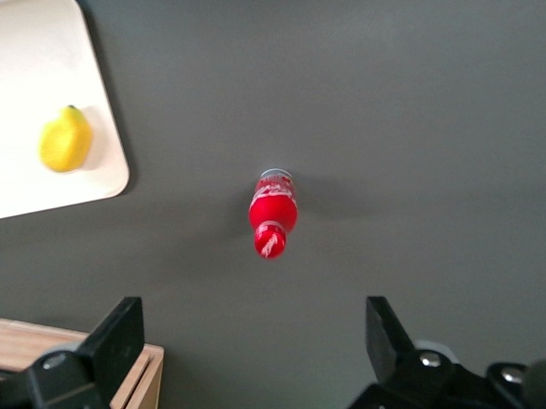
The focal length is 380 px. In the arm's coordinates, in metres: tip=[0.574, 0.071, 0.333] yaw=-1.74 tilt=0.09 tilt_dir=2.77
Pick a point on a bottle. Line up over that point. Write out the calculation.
Bottle: pixel (273, 212)
Where the gripper would land: (272, 158)
Error right in the image: about 0.004 m
Error up in the image: about -0.027 m
Image right, in the arm's axes = (cos(yaw), sin(yaw)) = (cos(-1.74), sin(-1.74)) = (-0.168, -0.986)
Image up, in the arm's axes = (-sin(yaw), cos(yaw)) = (0.986, -0.168)
Move = error right * image right + error up * image up = 0.004 * (-0.168, -0.986) + (-0.027) * (0.986, -0.168) = (-0.027, 0.001) m
Goal = tip + move = (0.574, 0.071) + (-0.027, 0.001) = (0.547, 0.072) m
Distance to move = sqrt((-0.027)^2 + 0.001^2) = 0.027 m
Lined up before moving (within 0.02 m)? 0.027 >= 0.02, so no
